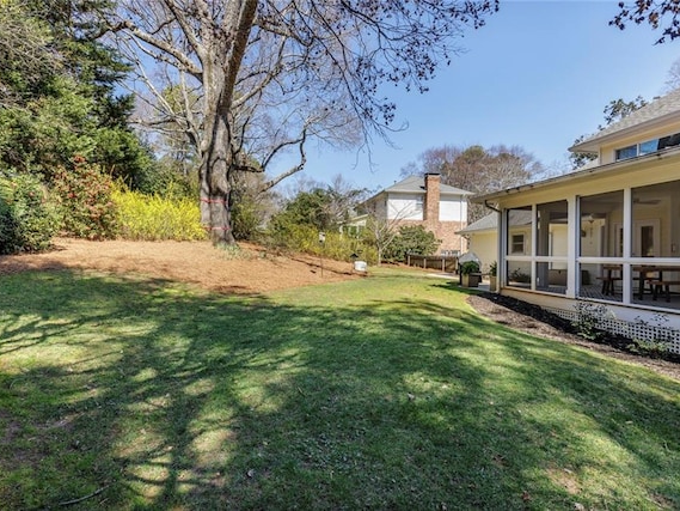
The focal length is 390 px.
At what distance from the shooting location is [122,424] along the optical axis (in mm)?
2830

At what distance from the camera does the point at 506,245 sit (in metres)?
11.0

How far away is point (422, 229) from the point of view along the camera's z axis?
2737 cm

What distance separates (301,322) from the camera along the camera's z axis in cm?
603

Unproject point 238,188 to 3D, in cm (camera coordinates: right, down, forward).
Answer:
(-533, -350, 2023)

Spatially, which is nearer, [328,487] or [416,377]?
[328,487]

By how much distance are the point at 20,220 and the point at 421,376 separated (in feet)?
26.8

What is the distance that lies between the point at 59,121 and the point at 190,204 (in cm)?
464

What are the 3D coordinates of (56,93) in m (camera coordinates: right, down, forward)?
(-8.37, -4.76, 11.23)

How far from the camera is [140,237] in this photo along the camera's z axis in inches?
442

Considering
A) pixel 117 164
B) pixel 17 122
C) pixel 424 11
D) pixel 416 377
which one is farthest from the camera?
pixel 117 164

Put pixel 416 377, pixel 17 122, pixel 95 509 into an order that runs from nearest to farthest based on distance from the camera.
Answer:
1. pixel 95 509
2. pixel 416 377
3. pixel 17 122

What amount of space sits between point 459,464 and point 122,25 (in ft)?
43.8

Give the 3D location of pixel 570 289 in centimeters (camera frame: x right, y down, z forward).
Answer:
(489, 71, 848)

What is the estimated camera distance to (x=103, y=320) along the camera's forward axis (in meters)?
5.20

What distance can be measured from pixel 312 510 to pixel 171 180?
1901cm

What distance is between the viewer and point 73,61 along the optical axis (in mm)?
10268

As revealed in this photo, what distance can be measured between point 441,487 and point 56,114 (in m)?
12.7

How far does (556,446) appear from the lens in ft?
9.58

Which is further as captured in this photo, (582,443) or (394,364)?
(394,364)

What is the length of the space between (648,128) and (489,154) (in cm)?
3388

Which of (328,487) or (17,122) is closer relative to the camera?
(328,487)

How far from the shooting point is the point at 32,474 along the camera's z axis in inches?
86.3
